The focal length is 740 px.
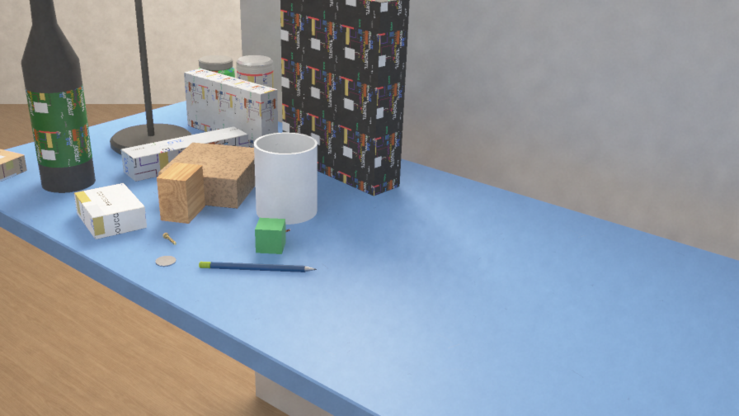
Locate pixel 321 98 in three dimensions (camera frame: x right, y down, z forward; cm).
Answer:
(-7.4, -16.7, 113.3)

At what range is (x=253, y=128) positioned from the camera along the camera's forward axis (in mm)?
1258

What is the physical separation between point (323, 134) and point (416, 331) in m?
0.452

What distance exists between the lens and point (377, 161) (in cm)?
108.8

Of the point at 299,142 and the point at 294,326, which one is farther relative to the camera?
the point at 299,142

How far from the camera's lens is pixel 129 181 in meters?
1.131

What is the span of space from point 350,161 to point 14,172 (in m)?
0.514

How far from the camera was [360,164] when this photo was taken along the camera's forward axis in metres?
1.111

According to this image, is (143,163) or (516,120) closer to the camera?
(143,163)

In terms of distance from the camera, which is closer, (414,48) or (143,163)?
(143,163)

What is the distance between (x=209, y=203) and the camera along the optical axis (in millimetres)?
1058

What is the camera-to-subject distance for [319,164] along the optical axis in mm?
1182

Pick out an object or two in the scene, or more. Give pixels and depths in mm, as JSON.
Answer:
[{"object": "block", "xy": [181, 192], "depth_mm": 989}, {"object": "box", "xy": [110, 210], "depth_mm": 963}, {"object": "pen", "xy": [255, 267], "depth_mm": 895}]

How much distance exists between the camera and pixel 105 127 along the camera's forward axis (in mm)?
1347

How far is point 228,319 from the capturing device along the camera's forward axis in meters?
0.803

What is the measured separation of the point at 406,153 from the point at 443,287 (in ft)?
1.898

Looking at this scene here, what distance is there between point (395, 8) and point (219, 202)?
365mm

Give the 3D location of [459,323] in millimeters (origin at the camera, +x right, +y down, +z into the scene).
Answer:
(98, 126, 809)
